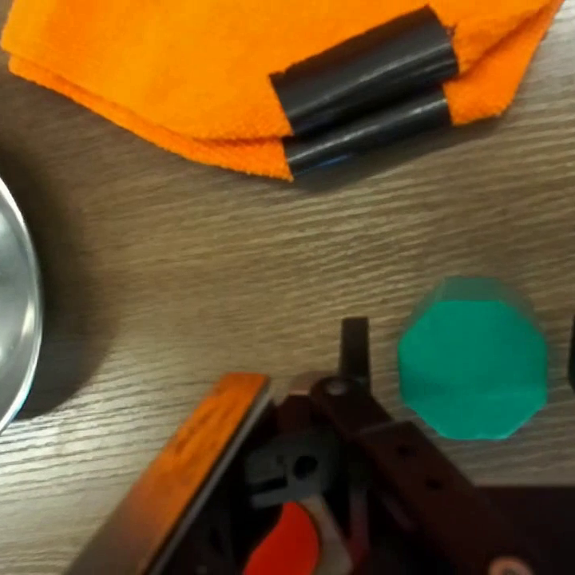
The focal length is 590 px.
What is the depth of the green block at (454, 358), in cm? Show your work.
True size ≈ 4.1 cm
Edges: (398, 358), (546, 358)
Apparent size = 546 - 398 = 148 px
Depth = focal length × true size / apparent size = 590 × 4.1 / 148 = 16.3 cm
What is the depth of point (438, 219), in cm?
19.6
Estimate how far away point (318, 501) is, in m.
0.214
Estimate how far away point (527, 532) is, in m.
0.082
